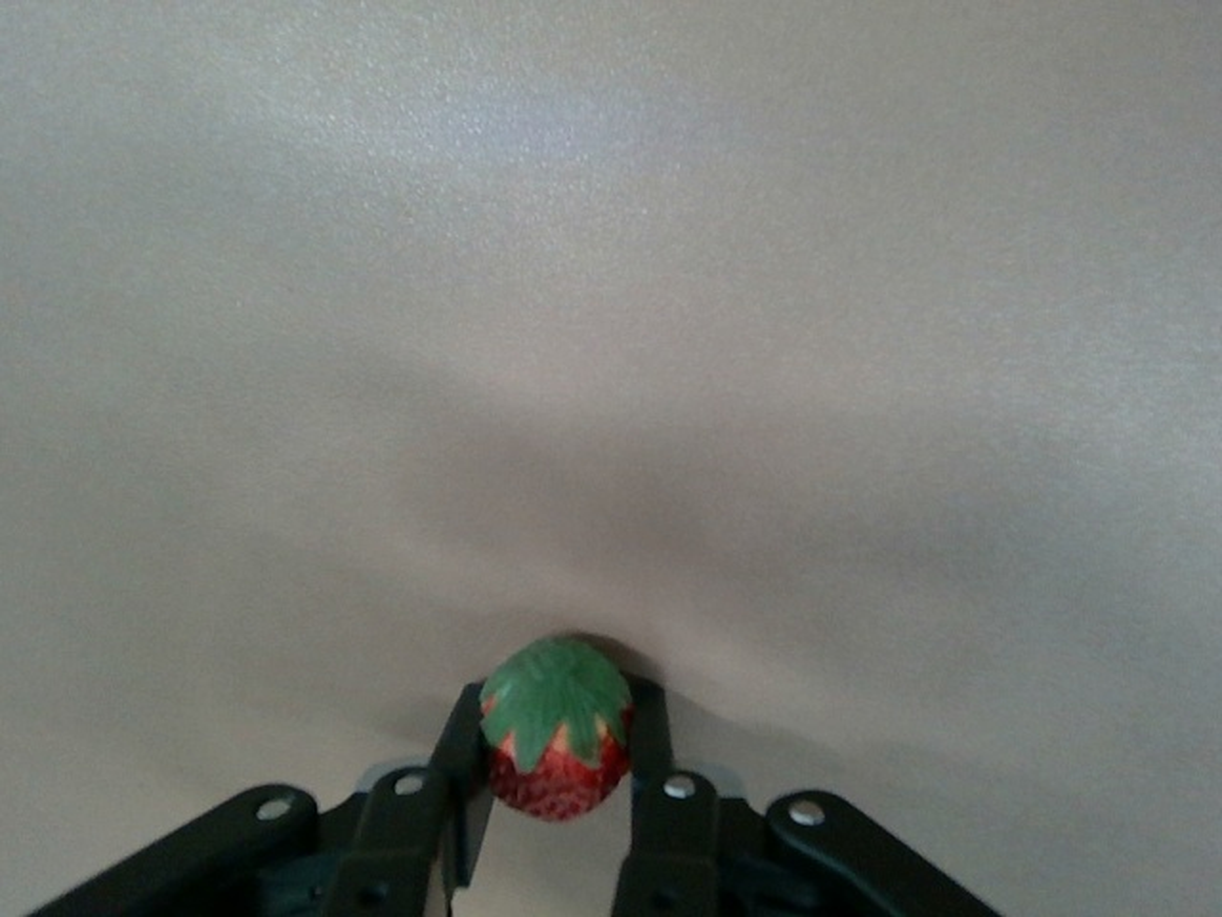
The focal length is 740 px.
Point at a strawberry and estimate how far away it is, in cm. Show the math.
Location: (558, 702)
Endpoints: (484, 729), (627, 729)
Span in pixels = 627 - 484 = 143 px
Physical span ≈ 2.7 cm
Distance = focal length · physical span / span in pixels = 740 · 2.7 / 143 = 14.0 cm
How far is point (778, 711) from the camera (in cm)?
15.5
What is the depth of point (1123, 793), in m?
0.151
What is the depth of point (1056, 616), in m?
0.145
